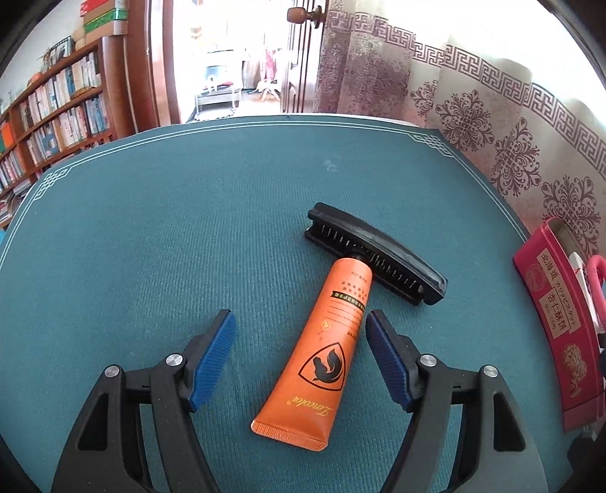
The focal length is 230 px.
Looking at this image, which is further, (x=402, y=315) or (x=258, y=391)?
(x=402, y=315)

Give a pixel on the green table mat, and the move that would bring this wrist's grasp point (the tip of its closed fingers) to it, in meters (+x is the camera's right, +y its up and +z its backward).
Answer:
[152,247], offset (-0.107, 0.039, -0.015)

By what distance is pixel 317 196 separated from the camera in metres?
0.192

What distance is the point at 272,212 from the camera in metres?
0.176

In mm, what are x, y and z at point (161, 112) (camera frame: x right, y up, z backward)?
(-800, 820, -992)

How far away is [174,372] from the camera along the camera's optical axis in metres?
0.066

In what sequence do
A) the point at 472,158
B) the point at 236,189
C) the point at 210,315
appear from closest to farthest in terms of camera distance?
the point at 210,315 < the point at 236,189 < the point at 472,158

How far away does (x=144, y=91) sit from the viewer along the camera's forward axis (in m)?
0.788

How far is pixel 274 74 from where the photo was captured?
117.68 inches

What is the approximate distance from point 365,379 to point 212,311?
0.093 meters

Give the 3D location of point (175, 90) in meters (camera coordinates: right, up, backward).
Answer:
(-1.184, 1.548, -1.573)

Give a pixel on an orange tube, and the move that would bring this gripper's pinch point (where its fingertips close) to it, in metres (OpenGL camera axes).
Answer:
[322,353], offset (0.010, -0.010, 0.034)

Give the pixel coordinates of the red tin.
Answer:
(557, 322)

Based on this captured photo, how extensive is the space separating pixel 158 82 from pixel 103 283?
4.488 feet

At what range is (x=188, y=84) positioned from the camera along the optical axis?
195.4 centimetres

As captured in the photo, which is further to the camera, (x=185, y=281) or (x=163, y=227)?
(x=163, y=227)

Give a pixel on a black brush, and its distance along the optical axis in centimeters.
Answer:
[379,254], 13.0 centimeters

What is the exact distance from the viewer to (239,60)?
2.865m

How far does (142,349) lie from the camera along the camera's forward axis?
0.103 metres

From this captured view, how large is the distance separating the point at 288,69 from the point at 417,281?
1055mm

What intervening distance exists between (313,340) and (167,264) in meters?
0.107
